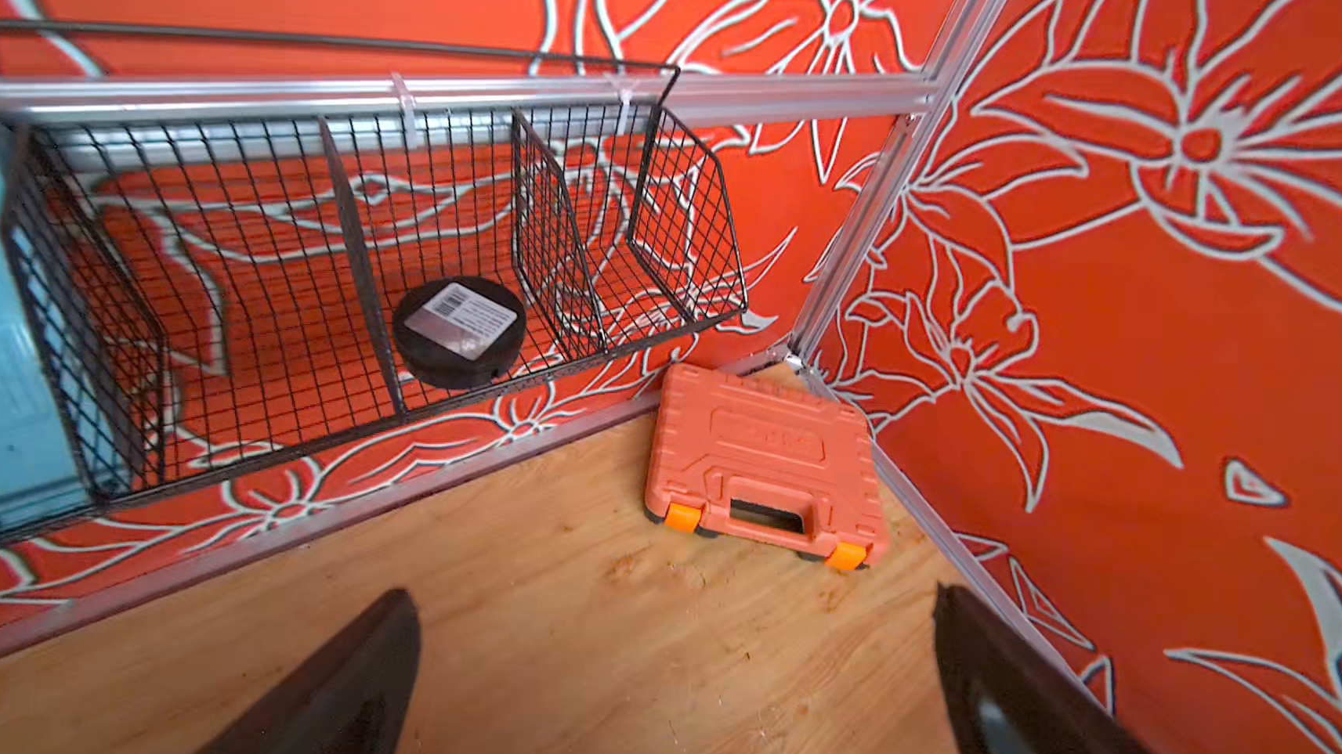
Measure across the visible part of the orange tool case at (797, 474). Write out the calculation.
Physical span ≈ 26.6 cm
Opposite edges: (654, 440), (879, 494)
Span in the image = sqrt((879 - 654)^2 + (494 - 440)^2) = 231 px
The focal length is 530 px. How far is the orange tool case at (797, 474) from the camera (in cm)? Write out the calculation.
Distance from the camera = focal length * physical span / span in the image = 530 * 26.6 / 231 = 61.0 cm
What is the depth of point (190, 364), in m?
0.376
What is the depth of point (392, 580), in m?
0.492
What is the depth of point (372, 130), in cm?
32.0
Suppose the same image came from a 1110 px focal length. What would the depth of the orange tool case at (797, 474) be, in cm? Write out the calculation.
Distance from the camera = focal length * physical span / span in the image = 1110 * 26.6 / 231 = 127.8 cm
